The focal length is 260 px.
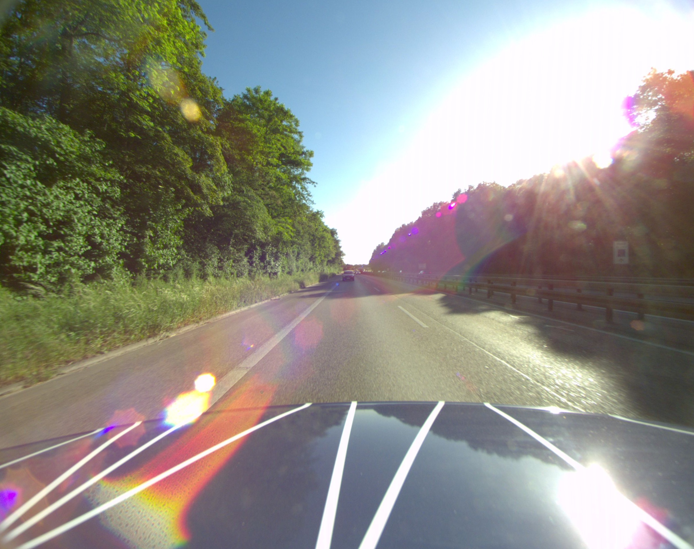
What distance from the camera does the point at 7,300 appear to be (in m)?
6.80

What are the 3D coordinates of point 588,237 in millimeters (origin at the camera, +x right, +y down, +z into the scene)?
(23530, -3544, 24435)

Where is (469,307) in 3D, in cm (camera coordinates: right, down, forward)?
(491, 131, 1018)

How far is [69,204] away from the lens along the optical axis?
27.1 ft

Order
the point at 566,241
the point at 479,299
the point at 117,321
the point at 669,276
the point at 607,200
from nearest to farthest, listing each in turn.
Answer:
the point at 117,321 < the point at 479,299 < the point at 669,276 < the point at 607,200 < the point at 566,241

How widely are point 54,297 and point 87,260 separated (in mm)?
1860

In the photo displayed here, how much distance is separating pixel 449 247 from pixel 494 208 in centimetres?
1605

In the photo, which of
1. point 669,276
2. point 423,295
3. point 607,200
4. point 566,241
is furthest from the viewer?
point 566,241

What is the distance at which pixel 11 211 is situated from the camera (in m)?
6.63

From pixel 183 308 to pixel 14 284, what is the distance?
4278 mm

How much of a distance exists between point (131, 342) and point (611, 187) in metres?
34.9

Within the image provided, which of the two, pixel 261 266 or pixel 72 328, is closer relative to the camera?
pixel 72 328

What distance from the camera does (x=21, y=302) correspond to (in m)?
7.10

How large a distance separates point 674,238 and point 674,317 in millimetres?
24138

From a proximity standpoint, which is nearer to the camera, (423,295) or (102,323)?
(102,323)

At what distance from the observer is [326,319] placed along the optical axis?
8.88m

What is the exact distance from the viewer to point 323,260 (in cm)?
6884

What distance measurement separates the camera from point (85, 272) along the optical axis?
851 centimetres

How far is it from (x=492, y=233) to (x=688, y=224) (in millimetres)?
24059

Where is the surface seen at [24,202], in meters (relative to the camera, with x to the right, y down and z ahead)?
(-8.38, -1.88, 6.99)

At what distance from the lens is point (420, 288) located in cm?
1978

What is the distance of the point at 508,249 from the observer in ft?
116

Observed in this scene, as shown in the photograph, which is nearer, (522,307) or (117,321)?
(117,321)
